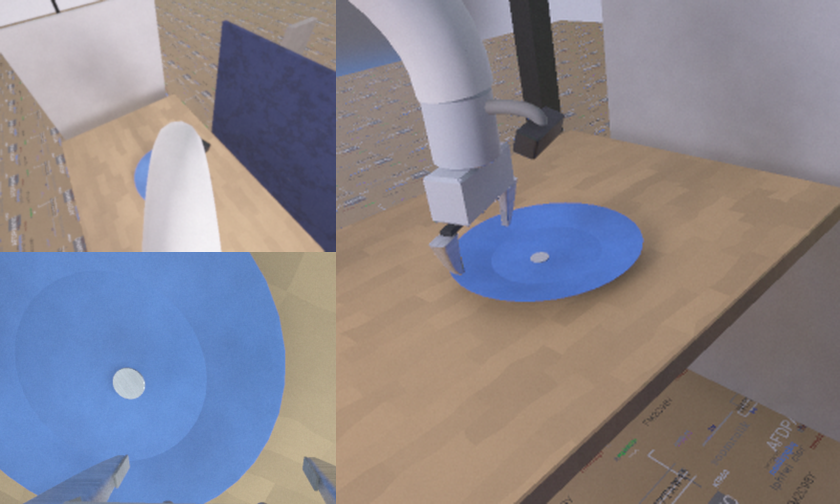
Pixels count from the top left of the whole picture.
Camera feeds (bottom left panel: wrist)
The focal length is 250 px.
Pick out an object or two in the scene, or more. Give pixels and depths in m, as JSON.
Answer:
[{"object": "coin", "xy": [128, 383], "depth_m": 0.190}, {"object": "plate", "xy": [94, 311], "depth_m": 0.184}]

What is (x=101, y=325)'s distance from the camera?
7.30 inches

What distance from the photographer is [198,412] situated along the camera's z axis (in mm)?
188

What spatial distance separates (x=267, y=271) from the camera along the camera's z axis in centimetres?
15.9

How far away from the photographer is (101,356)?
191 millimetres

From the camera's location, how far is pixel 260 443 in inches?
6.76

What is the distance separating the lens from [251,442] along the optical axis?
0.17m

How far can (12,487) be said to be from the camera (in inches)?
9.72

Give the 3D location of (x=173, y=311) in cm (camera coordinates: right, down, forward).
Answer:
(0.5, -4.3, 17.3)

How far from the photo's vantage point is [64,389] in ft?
0.67

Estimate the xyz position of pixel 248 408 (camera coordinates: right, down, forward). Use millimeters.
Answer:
(58, 22, 170)
